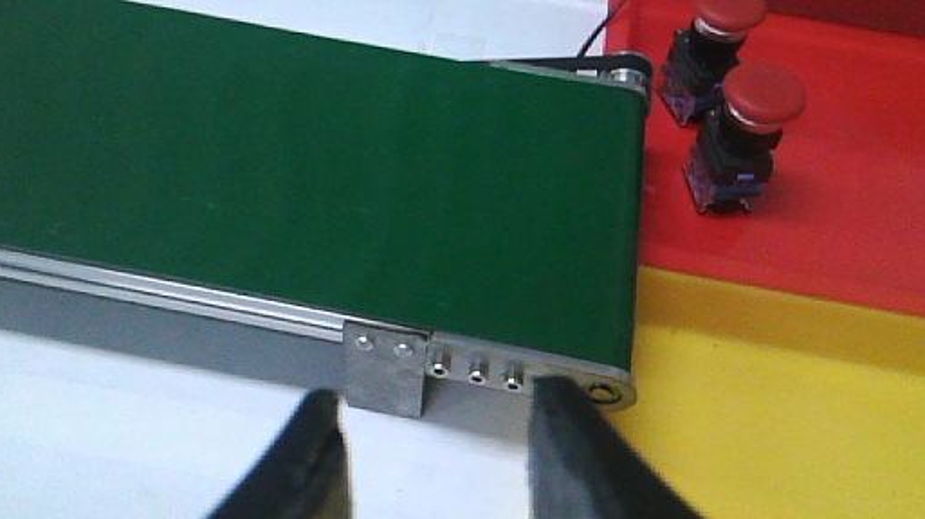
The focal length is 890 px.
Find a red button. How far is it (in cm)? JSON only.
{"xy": [727, 4], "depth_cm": 45.3}
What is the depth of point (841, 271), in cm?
44.9
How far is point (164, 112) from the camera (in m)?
0.395
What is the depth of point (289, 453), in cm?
9.4
